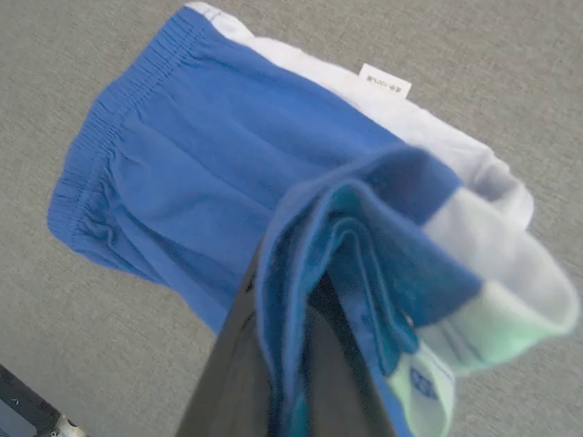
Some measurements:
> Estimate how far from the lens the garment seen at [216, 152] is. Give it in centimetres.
16.8 cm
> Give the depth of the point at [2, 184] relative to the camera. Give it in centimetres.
19.3 cm
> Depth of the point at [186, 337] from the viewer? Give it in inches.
7.1 in
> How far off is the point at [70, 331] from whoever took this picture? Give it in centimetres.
19.4 cm
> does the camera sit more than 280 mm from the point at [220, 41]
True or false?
False
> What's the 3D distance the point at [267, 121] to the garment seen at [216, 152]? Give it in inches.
1.1 in
